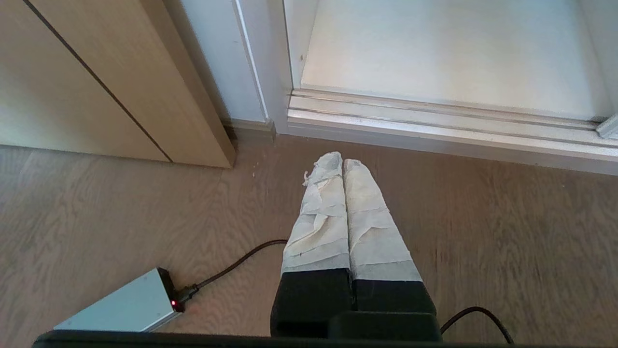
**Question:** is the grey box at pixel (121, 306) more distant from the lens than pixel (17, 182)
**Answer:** Nope

